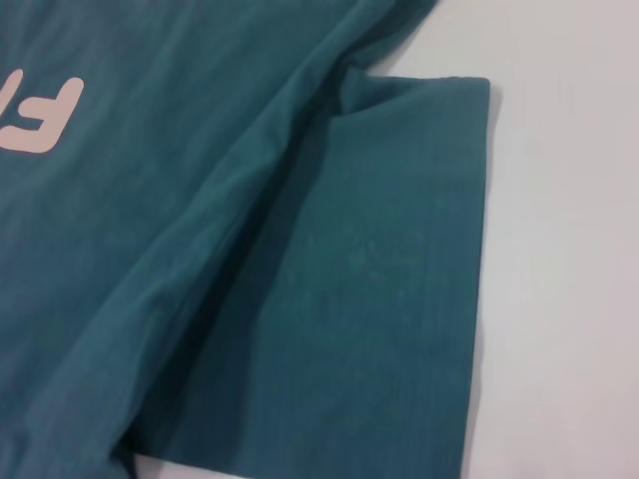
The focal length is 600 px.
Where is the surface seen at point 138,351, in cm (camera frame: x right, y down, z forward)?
(-6.6, 3.9, 21.6)

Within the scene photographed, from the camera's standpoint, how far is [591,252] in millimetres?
242

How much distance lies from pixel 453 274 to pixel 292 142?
9.5cm

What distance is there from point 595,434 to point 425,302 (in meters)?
0.074

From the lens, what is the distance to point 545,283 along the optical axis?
238mm

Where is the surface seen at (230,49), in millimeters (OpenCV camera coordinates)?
(-49, -100, 316)

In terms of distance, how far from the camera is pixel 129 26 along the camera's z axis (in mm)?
333

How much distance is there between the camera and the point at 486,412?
0.219 metres

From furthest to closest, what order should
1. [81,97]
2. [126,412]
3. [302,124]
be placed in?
[81,97] > [302,124] > [126,412]

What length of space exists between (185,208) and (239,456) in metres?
0.111

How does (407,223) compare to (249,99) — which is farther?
(249,99)

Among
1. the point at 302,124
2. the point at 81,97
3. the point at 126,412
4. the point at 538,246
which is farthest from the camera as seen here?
the point at 81,97

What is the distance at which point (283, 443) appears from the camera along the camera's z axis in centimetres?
22.3

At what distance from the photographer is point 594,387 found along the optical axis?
0.218 m

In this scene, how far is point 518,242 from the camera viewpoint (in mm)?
248

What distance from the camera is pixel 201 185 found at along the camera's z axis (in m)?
0.278

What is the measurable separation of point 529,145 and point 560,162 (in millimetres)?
15

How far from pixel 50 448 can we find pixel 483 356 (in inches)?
6.53

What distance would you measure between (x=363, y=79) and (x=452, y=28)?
0.058 meters

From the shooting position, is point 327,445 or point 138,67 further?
point 138,67

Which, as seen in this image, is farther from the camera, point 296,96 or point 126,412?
point 296,96

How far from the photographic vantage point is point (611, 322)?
0.228 meters

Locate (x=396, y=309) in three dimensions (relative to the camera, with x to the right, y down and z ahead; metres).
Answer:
(0.028, 0.027, 0.240)
